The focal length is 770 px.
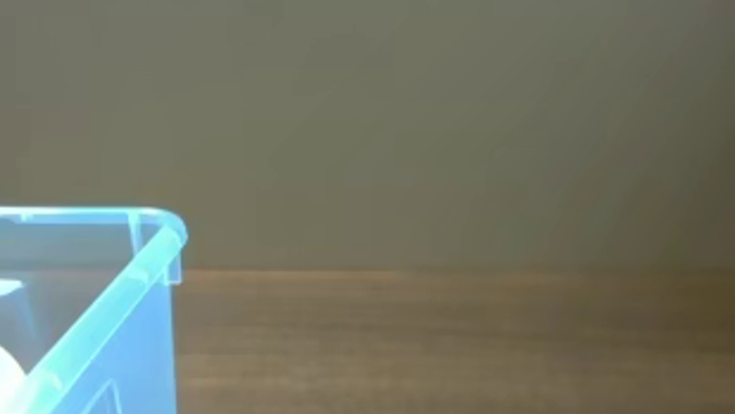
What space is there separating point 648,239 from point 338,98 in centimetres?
27.3

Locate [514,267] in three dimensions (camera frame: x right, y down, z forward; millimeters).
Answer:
(123, 52, 639)

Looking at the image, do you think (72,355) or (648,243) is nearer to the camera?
(72,355)

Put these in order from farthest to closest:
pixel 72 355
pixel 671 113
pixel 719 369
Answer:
pixel 671 113 → pixel 719 369 → pixel 72 355

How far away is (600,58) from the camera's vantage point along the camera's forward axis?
572mm

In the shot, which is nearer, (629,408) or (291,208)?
(629,408)

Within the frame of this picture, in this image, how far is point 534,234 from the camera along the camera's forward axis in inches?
24.72

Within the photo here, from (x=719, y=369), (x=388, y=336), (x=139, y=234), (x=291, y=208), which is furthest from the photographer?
(x=291, y=208)

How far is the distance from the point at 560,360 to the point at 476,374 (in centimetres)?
5.9

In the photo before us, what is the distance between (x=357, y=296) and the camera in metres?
0.598

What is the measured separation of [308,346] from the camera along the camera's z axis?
52.6cm

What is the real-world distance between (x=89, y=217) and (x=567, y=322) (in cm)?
33.4

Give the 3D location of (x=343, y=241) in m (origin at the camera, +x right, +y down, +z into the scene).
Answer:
(-0.019, 0.030, 0.639)

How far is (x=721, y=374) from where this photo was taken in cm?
47.7

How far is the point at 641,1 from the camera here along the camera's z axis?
555 millimetres

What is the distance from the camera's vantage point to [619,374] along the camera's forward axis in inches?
18.91

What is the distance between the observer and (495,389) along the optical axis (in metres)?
0.469

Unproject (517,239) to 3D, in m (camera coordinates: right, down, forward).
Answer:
(0.123, 0.027, 0.629)

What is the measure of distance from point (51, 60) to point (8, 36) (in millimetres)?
34

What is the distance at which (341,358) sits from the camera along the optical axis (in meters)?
0.510

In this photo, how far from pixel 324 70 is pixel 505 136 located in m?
0.146

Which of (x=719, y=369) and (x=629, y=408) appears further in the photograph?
(x=719, y=369)

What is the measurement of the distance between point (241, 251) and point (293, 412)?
0.224 metres
